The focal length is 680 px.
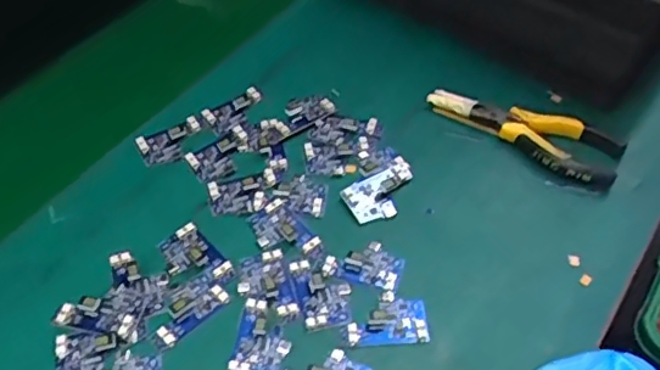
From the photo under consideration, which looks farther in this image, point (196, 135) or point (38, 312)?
point (196, 135)

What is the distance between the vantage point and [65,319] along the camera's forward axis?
456mm

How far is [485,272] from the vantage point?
0.49 m

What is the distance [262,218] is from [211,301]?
0.08 metres

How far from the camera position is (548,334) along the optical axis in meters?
0.46

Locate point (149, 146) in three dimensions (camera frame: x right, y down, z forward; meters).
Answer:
(-0.149, -0.032, 0.559)

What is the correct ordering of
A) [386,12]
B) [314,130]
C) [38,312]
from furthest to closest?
[386,12] → [314,130] → [38,312]

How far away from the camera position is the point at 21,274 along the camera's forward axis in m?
0.47

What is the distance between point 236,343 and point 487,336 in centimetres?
16.8

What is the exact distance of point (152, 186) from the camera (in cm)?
53.6

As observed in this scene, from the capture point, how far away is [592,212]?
52.2cm

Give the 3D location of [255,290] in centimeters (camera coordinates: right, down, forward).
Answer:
(-5.2, 7.3, 47.4)

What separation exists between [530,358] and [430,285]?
0.08m

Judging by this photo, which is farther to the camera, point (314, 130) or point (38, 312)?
point (314, 130)

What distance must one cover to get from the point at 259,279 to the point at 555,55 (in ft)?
1.04

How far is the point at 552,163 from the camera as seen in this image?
54.3 cm

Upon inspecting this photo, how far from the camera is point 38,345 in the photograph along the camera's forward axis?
0.45m

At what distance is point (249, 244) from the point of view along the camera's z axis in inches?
19.70

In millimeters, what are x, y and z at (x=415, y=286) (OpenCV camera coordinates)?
(60, 71, 477)

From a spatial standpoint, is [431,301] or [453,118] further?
[453,118]

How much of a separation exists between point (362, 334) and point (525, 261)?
136 mm

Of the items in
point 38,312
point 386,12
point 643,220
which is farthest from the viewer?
point 386,12

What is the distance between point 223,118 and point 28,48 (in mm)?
1077
